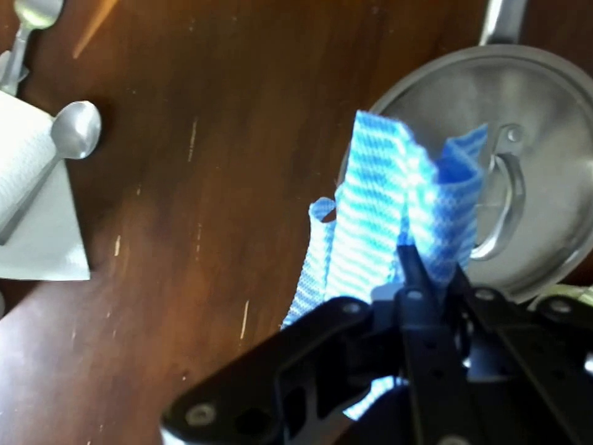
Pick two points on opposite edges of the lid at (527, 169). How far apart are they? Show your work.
Physical span ≈ 16.5 cm
Endpoints: (457, 51), (582, 260)
Span in the image = sqrt((582 - 457)^2 + (260 - 51)^2) = 244 px
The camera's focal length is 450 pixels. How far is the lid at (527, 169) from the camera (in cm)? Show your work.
Depth = focal length * physical span / span in the image = 450 * 16.5 / 244 = 30.4 cm
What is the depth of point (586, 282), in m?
0.445
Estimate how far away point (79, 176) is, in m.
0.370
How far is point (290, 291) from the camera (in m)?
0.428
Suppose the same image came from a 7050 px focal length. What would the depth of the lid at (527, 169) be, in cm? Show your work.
Depth = focal length * physical span / span in the image = 7050 * 16.5 / 244 = 476.7 cm
